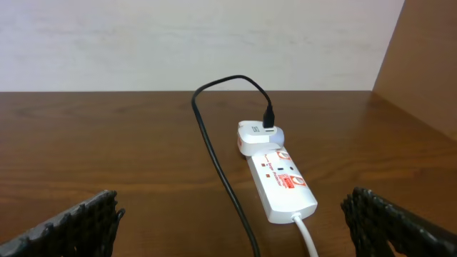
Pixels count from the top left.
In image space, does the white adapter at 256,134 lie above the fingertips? Yes.
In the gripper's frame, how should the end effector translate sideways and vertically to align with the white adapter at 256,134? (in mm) In the gripper frame, pointing the fingers straight at the white adapter at 256,134 calls for a shift of 43 mm to the right and 81 mm down.
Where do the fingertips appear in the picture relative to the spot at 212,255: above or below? In the picture, the fingertips are above the spot at 212,255.
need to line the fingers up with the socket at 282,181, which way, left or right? The lateral correction needed for the socket at 282,181 is to the right.
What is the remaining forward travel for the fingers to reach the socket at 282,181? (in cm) Looking down the gripper's axis, the fingertips are behind the socket at 282,181 by 17.6 cm.
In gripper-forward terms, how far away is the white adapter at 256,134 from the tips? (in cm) In the pointing direction, the distance still to close between the jaws and the white adapter at 256,134 is 23.7 cm.
